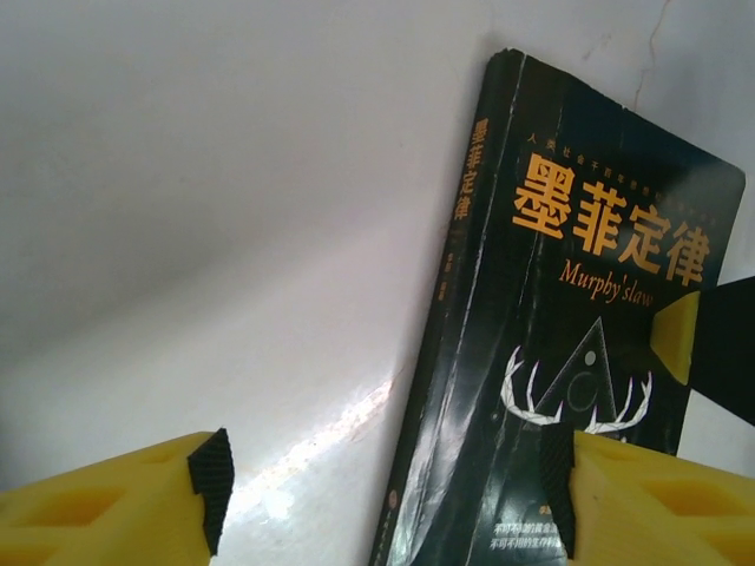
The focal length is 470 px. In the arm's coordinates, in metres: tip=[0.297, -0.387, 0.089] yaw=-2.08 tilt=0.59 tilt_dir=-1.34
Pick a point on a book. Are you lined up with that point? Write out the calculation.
Book: pixel (591, 217)
Spot straight below the gripper: (292, 375)
Error right in the image ≈ 0.118 m
Error up in the image ≈ 0.053 m
Image right, in the arm's axes = (cos(yaw), sin(yaw)) = (cos(-2.08), sin(-2.08)) = (-0.487, -0.873)
Image up, in the arm's axes = (-sin(yaw), cos(yaw)) = (0.873, -0.487)
Move = error right · image right + error up · image up = 0.118 · (-0.487, -0.873) + 0.053 · (0.873, -0.487) = (-0.011, -0.129) m
New position = tip + move = (0.297, -0.387) + (-0.011, -0.129) = (0.286, -0.516) m
Length of the move = √((-0.011)² + (-0.129)²) = 0.129 m
Lined up (within 0.02 m)? 0.129 ≥ 0.02, so no
